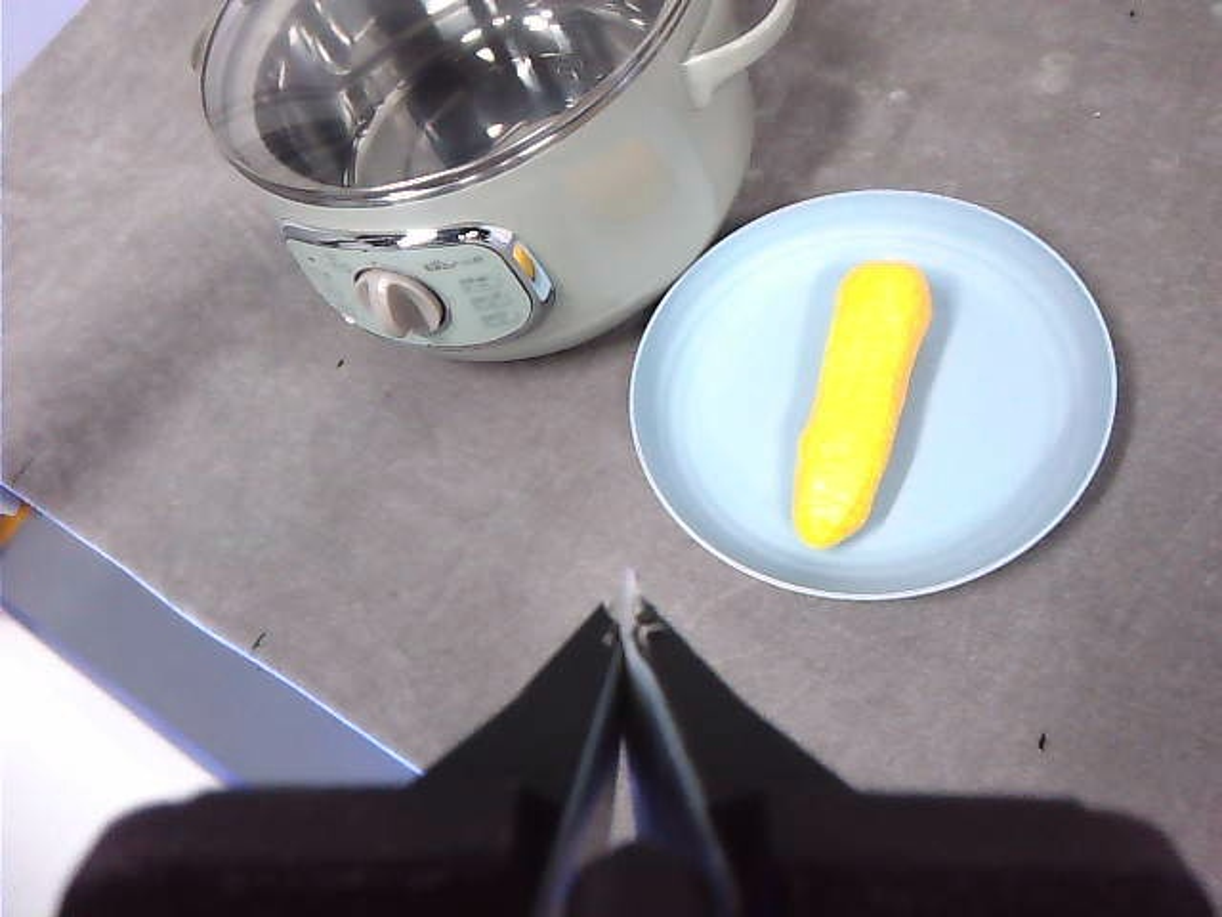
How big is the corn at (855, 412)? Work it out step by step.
Real size ~ 12.8 cm
Endpoints: (821, 547), (895, 262)
Size in pixels = sqrt((895 - 821)**2 + (547 - 262)**2) = 294 px
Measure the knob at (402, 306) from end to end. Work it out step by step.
Real size ~ 3.5 cm
Endpoints: (359, 296), (445, 317)
Size in pixels = sqrt((445 - 359)**2 + (317 - 296)**2) = 89 px
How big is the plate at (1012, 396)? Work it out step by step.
Real size ~ 19.8 cm
Endpoints: (631, 395), (1116, 395)
Size in pixels = 1116 - 631 = 485 px
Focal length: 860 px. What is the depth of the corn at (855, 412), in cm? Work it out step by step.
Distance from the camera = focal length * real size / size in pixels = 860 * 12.8 / 294 = 37.4 cm
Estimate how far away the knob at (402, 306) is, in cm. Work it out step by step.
Distance from the camera = focal length * real size / size in pixels = 860 * 3.5 / 89 = 33.8 cm
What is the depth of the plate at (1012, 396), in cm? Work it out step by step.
Distance from the camera = focal length * real size / size in pixels = 860 * 19.8 / 485 = 35.1 cm
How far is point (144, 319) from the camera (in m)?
0.541
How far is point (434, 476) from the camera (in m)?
0.433
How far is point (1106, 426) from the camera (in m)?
0.330
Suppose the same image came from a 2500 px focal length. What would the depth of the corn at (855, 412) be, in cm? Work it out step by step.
Distance from the camera = focal length * real size / size in pixels = 2500 * 12.8 / 294 = 108.8 cm
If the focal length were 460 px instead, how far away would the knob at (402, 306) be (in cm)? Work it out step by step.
Distance from the camera = focal length * real size / size in pixels = 460 * 3.5 / 89 = 18.1 cm
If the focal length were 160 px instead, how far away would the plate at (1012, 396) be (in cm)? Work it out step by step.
Distance from the camera = focal length * real size / size in pixels = 160 * 19.8 / 485 = 6.5 cm
